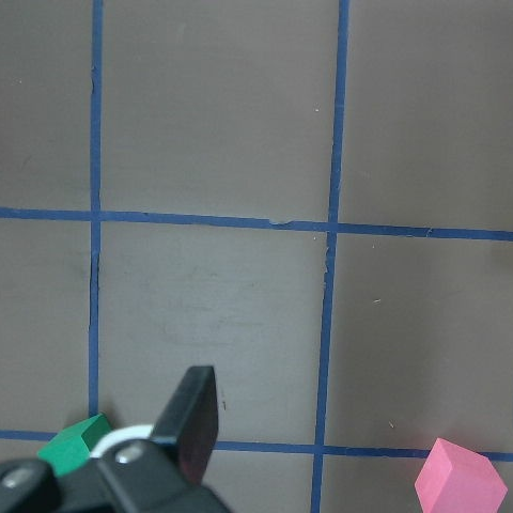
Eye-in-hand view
The gripper, to aim squarely at the green cube at (67,451), must move in the image down.
The end effector reaches the pink cube at (456,481) with its fingertips after moving 0.103 metres to the right, 0.236 metres down and 0.272 metres forward.
To line up with the green cube at (67,451), the gripper must shift left.
